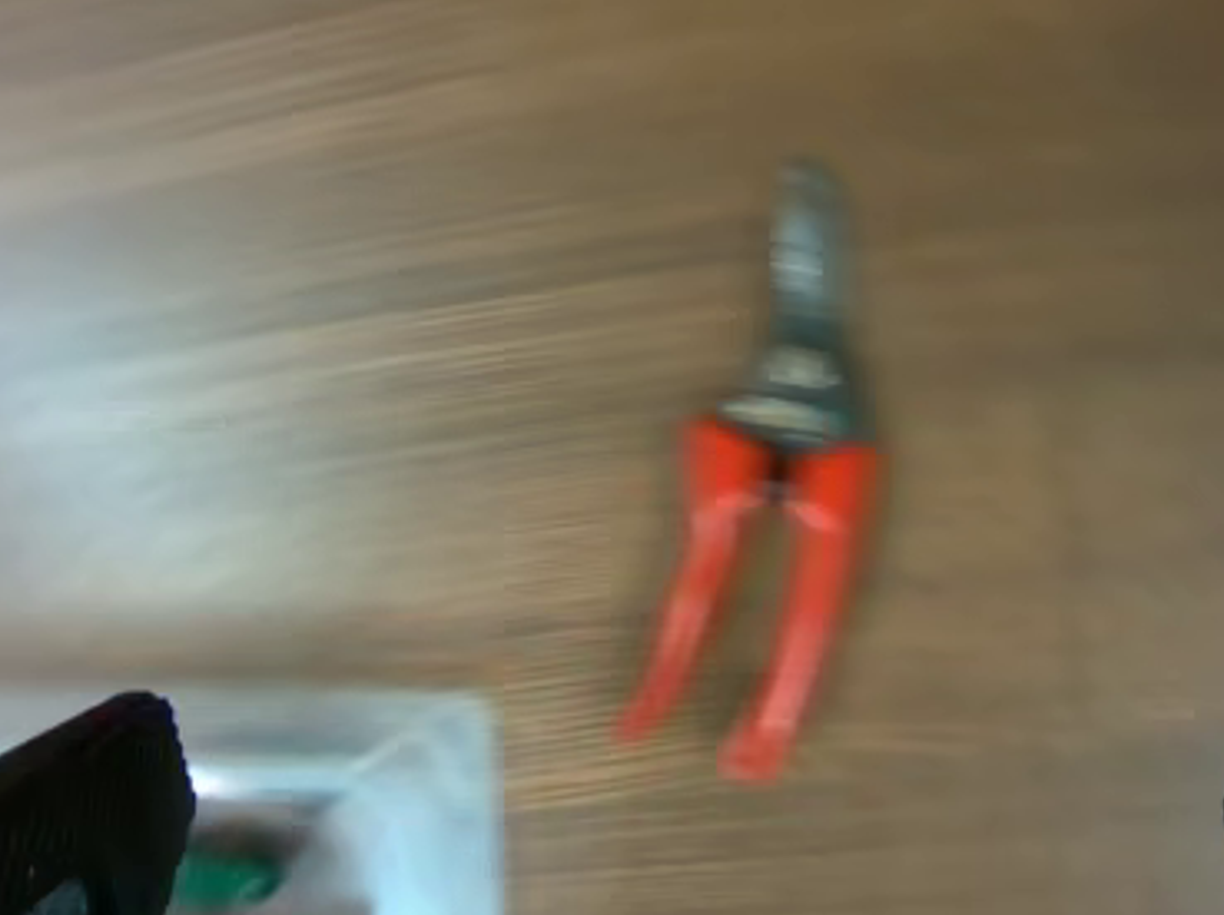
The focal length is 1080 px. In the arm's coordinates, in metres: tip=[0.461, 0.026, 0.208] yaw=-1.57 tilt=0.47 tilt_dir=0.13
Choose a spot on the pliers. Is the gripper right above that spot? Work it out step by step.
Pliers: pixel (777, 449)
Going straight down, the gripper lands at: (755, 507)
Offset right in the image ~ 0.006 m
Offset up in the image ~ 0.017 m
Image right, in the arm's axes = (cos(yaw), sin(yaw)) = (cos(-1.57), sin(-1.57)) = (0.001, -1.000)
Image up, in the arm's axes = (-sin(yaw), cos(yaw)) = (1.000, 0.001)
Move = offset right * image right + offset up * image up = 0.006 * (0.001, -1.000) + 0.017 * (1.000, 0.001) = (0.017, -0.006) m
Target = tip + move = (0.461, 0.026) + (0.017, -0.006) = (0.478, 0.020) m
Distance to move = sqrt(0.017**2 + (-0.006)**2) = 0.018 m
Lined up (within 0.02 m)? 0.018 < 0.02, so yes
